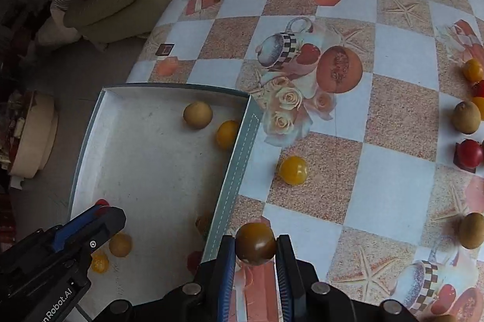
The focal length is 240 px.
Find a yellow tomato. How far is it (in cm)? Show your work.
Position in the image: (293, 170)
Endpoints: (276, 170), (307, 170)
Size in pixels = 307 - 276 = 31 px
Real size ≈ 2.4 cm
Distance = focal length × real size / size in pixels = 240 × 2.4 / 31 = 18.6 cm
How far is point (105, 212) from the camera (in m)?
0.157
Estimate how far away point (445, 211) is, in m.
0.142
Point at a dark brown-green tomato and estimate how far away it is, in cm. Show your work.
Position in the image: (255, 243)
Endpoints: (256, 222), (256, 265)
Size in pixels = 265 - 222 = 43 px
Real size ≈ 2.2 cm
Distance = focal length × real size / size in pixels = 240 × 2.2 / 43 = 12.3 cm
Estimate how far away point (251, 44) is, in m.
0.224
